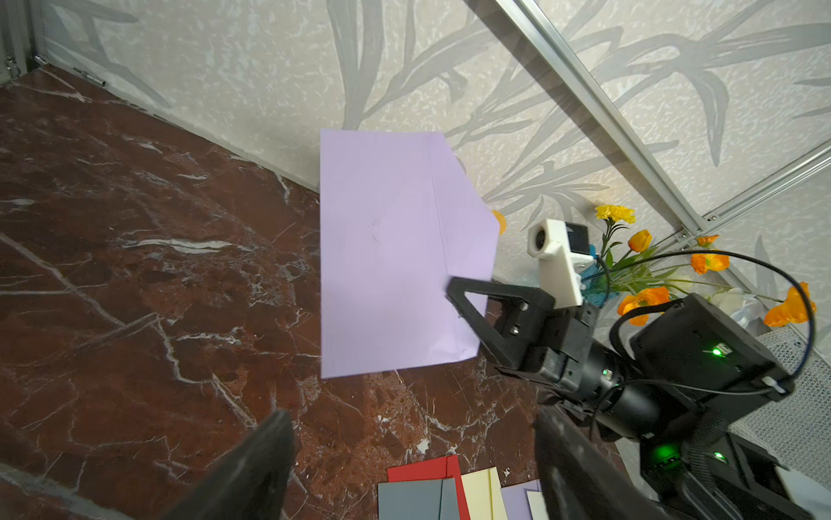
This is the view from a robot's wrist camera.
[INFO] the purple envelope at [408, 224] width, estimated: 6.0 in
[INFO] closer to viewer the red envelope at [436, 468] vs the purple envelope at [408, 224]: the purple envelope
